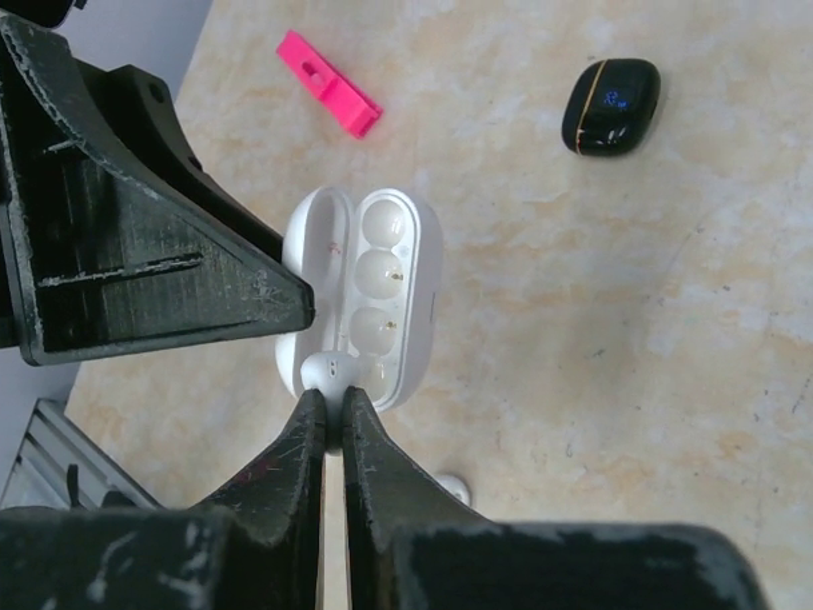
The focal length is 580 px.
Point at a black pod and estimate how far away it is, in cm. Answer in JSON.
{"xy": [610, 107], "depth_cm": 30.1}
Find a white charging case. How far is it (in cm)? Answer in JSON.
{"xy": [363, 252], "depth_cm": 16.6}
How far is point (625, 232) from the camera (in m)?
0.30
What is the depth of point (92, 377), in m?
0.61
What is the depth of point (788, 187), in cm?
26.3
